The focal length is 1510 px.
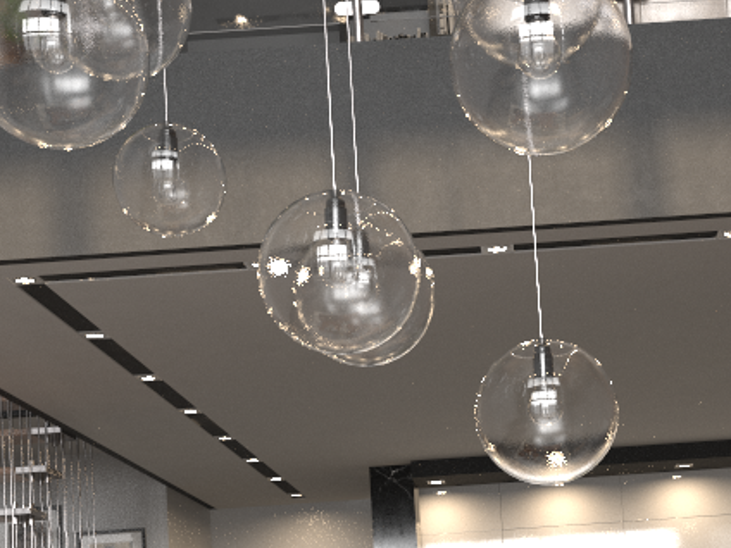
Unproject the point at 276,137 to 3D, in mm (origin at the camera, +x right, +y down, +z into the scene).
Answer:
(-256, -395, 4731)

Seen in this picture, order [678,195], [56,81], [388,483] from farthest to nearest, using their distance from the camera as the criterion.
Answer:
[388,483] > [678,195] > [56,81]

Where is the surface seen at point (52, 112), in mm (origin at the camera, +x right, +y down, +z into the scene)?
(-390, -194, 2040)

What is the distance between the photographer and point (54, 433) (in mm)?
7313

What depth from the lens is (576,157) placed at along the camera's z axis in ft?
15.1

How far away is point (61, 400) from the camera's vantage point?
22.0 ft

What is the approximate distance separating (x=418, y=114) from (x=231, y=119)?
56cm

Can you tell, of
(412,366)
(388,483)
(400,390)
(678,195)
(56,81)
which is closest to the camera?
(56,81)

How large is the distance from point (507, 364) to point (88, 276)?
9.00ft

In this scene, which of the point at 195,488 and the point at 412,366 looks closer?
the point at 412,366

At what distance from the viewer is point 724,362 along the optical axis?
6534mm

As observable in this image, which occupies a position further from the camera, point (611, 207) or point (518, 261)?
point (518, 261)

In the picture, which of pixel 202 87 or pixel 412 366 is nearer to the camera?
pixel 202 87

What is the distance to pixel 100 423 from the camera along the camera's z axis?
7.22m

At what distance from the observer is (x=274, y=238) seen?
7.29ft

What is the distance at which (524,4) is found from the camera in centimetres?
193

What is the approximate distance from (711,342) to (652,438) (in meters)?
2.35

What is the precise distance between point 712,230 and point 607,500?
4.58m

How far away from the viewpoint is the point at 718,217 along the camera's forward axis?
4564mm

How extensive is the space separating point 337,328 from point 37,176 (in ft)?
9.10

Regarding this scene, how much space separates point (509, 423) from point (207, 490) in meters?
7.27

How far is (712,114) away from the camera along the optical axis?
15.1 feet

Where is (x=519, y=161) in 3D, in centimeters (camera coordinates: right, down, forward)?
(46, -33, 463)
